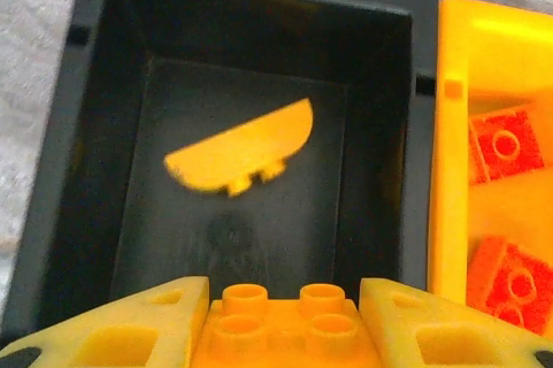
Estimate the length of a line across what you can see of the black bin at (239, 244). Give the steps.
True span ≈ 11.8 cm
Edge pixels: (43, 141), (428, 203)
Span in the image = √((428 - 43)² + (203 - 141)²) = 390 px
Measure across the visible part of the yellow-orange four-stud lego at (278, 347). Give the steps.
True span ≈ 2.6 cm
Edge pixels: (196, 347), (375, 347)
Span in the image = 375 - 196 = 179 px
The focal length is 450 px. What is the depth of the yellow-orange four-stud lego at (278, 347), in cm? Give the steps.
Depth = focal length · true span / span in the image = 450 · 2.6 / 179 = 6.5 cm
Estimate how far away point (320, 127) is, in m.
0.221
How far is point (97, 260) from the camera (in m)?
0.172
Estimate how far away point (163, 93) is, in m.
0.214
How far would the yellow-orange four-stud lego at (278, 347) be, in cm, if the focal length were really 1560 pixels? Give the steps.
Depth = focal length · true span / span in the image = 1560 · 2.6 / 179 = 22.7 cm
